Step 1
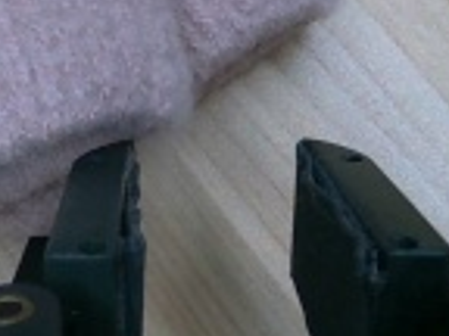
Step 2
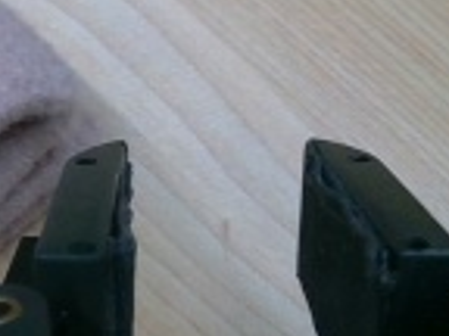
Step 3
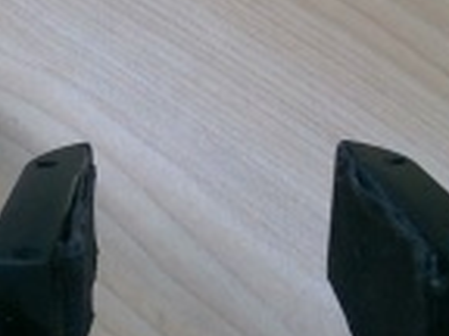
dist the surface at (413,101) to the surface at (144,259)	10 centimetres
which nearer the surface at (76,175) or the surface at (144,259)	the surface at (76,175)
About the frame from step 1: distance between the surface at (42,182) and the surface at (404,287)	5 centimetres
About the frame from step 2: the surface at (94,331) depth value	7 centimetres
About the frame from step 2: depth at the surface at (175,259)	16 centimetres
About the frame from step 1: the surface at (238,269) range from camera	13 centimetres
